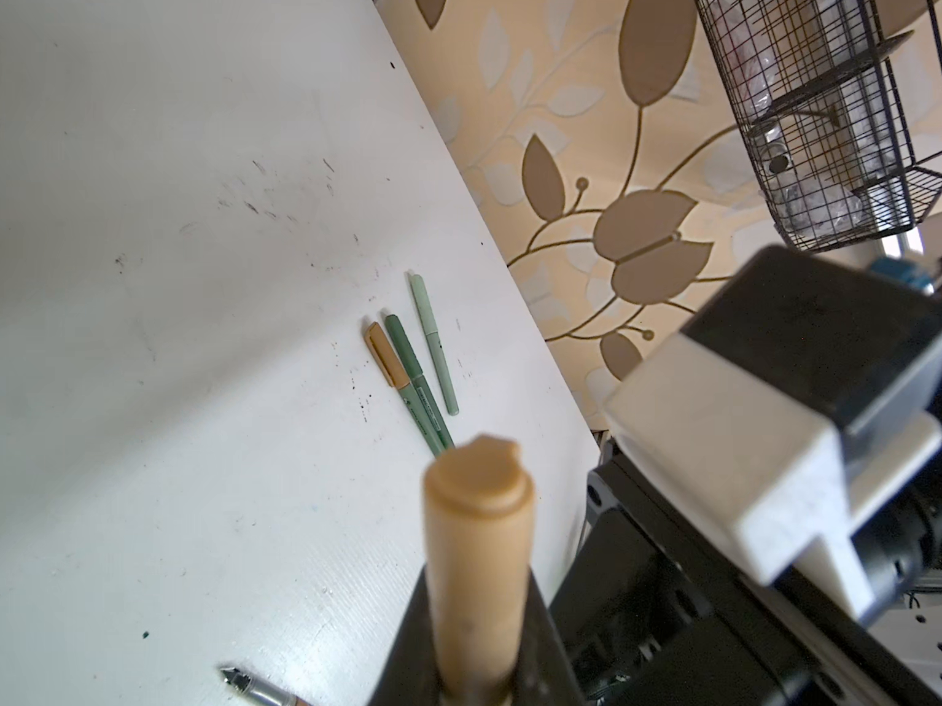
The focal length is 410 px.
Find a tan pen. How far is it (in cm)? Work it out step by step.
Pixel: (459, 577)
Opposite edges: (426, 577), (529, 577)
Span in pixels = 529 - 426 = 103 px
Physical span ≈ 1.5 cm
Distance from the camera = focal length · physical span / span in pixels = 410 · 1.5 / 103 = 6.0 cm
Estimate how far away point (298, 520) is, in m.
0.270
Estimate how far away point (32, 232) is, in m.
0.208
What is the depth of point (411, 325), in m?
0.404
